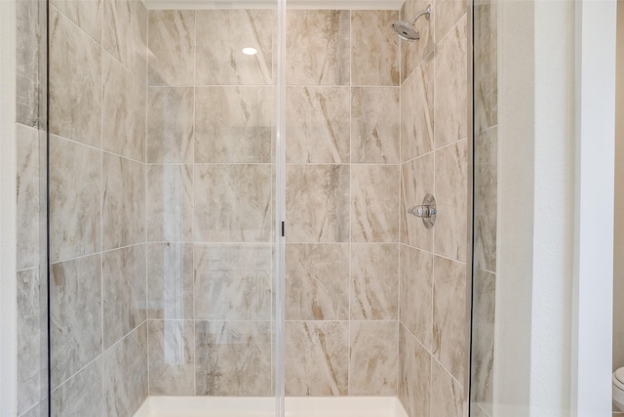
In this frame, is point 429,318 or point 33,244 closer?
point 33,244

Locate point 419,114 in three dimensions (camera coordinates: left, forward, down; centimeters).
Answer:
(-43, 141, -37)

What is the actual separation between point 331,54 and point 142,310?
133cm

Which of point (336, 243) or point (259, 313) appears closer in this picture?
point (259, 313)

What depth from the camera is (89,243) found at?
0.87m

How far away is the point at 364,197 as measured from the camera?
5.49 feet

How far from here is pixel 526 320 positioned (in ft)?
1.83

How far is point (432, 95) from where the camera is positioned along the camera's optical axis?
1.28 meters

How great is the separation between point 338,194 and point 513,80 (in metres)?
1.13

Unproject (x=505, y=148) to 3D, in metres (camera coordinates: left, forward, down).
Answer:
(-0.31, 0.57, -0.10)

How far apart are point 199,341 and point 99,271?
31 cm

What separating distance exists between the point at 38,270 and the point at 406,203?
52.0 inches

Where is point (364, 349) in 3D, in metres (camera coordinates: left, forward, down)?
(-0.25, 1.67, 0.66)

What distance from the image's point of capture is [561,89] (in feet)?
1.75

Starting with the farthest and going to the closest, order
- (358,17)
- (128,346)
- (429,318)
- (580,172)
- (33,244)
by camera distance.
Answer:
(358,17), (429,318), (128,346), (33,244), (580,172)

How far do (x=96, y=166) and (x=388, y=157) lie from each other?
1207 millimetres

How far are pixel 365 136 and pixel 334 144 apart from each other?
0.15 meters

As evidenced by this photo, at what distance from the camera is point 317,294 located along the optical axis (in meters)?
1.66

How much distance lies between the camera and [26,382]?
0.73 meters

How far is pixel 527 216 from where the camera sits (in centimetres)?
56

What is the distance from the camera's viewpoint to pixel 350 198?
5.47ft

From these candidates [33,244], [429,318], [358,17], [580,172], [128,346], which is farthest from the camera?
[358,17]

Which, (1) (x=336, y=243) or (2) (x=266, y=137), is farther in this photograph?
(1) (x=336, y=243)
